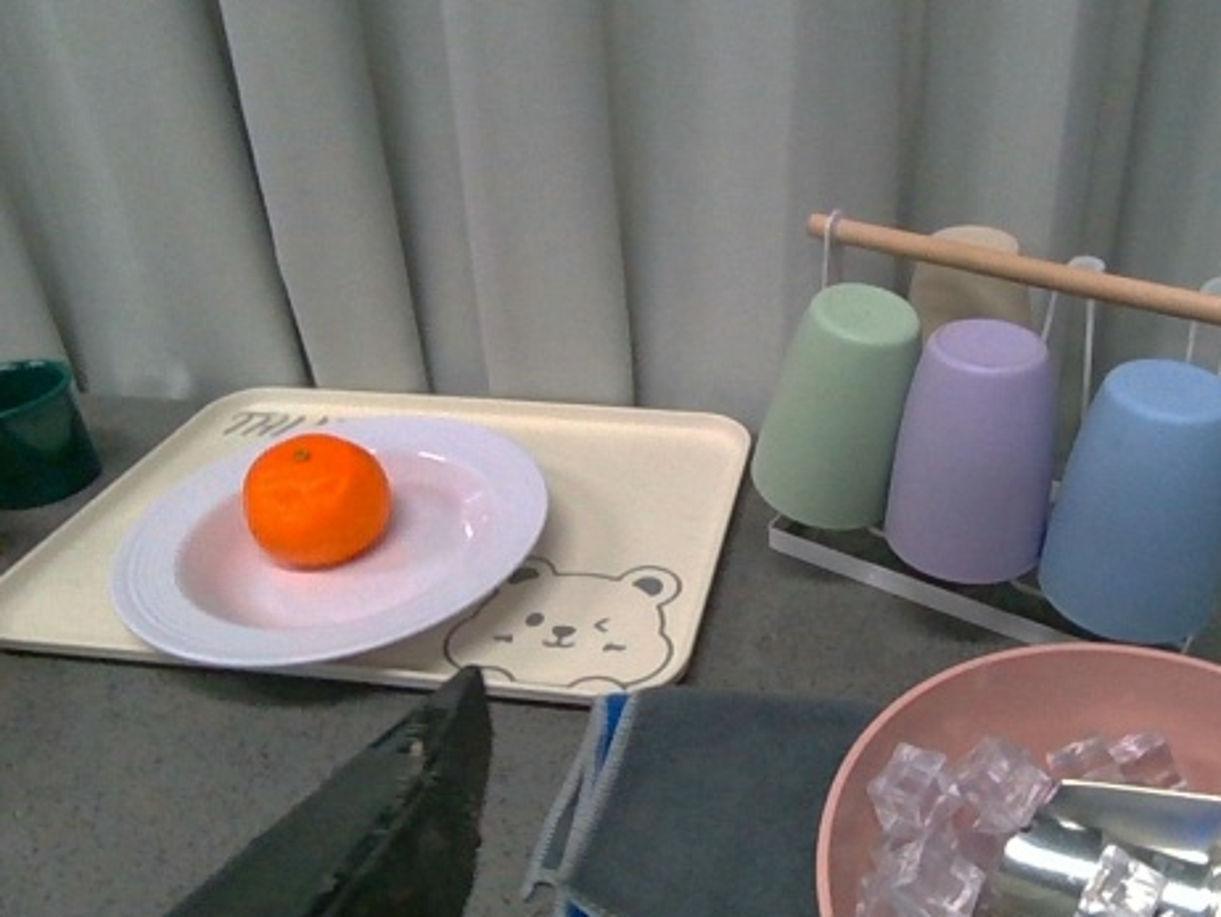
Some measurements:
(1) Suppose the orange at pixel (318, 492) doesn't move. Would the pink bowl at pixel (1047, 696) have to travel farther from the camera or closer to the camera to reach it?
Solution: Farther
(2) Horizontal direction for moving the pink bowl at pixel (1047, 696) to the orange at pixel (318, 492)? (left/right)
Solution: Left
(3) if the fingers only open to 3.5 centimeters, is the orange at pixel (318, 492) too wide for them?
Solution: Yes
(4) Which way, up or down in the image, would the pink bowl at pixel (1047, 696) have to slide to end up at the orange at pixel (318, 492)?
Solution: Up
